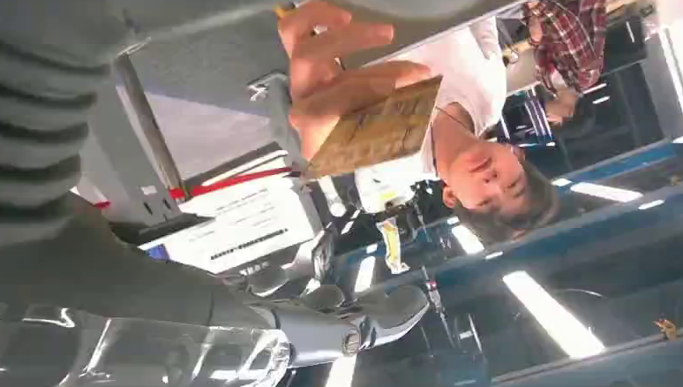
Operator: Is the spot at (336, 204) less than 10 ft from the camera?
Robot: Yep.
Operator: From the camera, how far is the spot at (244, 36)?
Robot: About 8.4 ft from the camera.
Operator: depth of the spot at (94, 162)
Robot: Around 4.0 ft.
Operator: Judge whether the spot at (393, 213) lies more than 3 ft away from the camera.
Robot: Yep.
